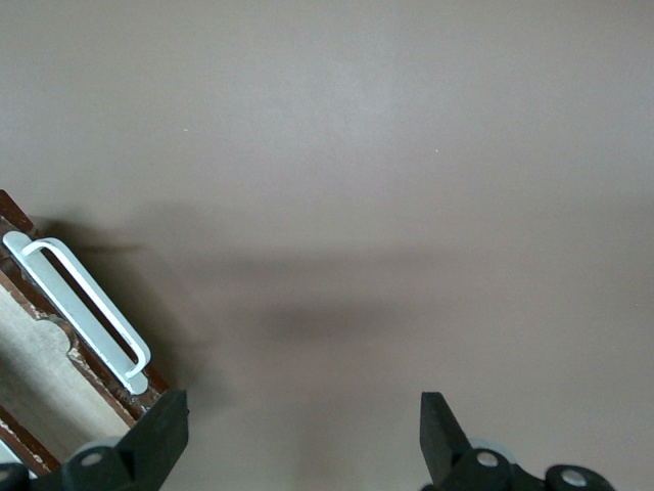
> Please report the distance between the lens and the spot at pixel (351, 331).
Around 586 millimetres.
> What's the spatial distance between the spot at pixel (242, 163) and the spot at pixel (486, 357)?
Around 454 millimetres.
> the camera and the spot at pixel (381, 49) more than 740 millimetres apart?
No.
> Could you check if the spot at pixel (393, 207) is closer to the camera than 300 millimetres?
No.
> What's the as-the-crow-flies distance from the spot at pixel (393, 207) to the spot at pixel (381, 49)?
Around 199 millimetres.
> what depth is the spot at pixel (356, 205) at
Around 541 millimetres.
> What is the distance between the spot at pixel (356, 205) and the spot at pixel (351, 331), measured point to point?
Around 188 millimetres.
